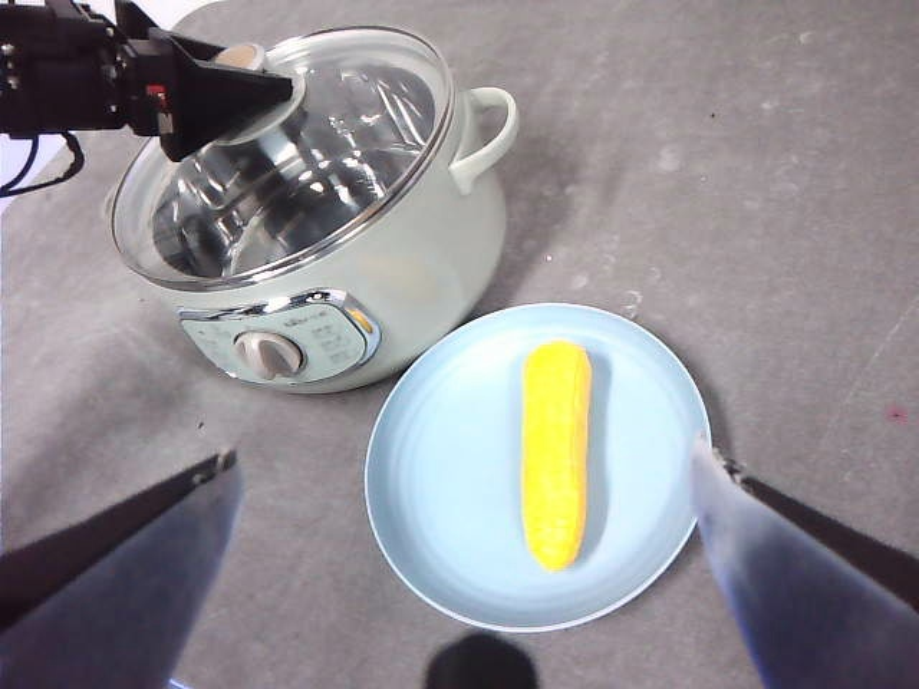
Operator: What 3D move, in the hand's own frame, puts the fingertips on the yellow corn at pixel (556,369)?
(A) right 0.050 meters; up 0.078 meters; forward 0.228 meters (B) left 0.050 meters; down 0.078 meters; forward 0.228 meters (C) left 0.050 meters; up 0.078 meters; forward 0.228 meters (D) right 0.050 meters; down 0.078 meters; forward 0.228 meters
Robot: D
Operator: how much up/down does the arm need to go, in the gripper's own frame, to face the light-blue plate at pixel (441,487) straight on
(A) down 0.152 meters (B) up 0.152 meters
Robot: A
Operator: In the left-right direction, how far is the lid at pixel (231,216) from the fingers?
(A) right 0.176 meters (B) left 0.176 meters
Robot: B
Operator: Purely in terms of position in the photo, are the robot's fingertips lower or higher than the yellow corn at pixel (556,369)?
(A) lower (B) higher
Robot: A
